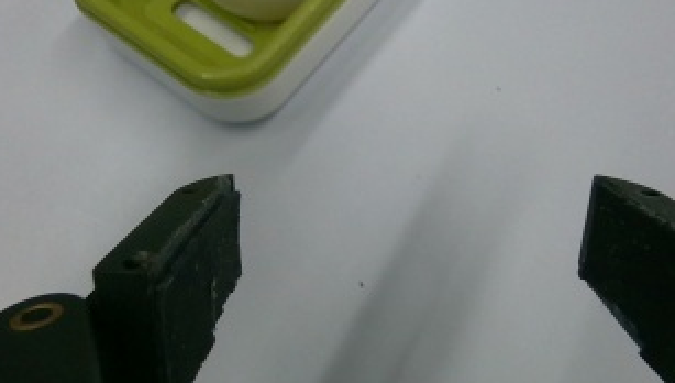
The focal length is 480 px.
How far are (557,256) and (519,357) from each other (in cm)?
4.0

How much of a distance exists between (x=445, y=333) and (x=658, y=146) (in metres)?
0.116

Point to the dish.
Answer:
(234, 51)

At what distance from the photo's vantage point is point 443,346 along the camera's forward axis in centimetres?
16.7

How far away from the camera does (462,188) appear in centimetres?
18.4

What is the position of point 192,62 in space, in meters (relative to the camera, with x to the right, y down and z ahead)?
(-0.048, -0.043, 0.162)

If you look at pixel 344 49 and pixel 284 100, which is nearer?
pixel 284 100

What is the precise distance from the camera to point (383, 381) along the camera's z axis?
0.164 m

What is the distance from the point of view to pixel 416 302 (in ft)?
0.560

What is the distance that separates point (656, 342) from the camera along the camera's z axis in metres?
0.074

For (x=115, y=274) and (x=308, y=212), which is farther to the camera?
(x=308, y=212)

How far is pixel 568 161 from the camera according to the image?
7.27 inches

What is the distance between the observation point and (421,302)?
17.1cm

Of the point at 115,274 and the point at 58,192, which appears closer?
the point at 115,274

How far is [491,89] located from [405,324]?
0.103 metres

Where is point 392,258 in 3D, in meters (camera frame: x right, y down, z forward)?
(0.020, 0.025, 0.176)

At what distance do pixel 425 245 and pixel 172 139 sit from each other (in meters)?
0.108

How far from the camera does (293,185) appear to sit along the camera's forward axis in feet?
0.610
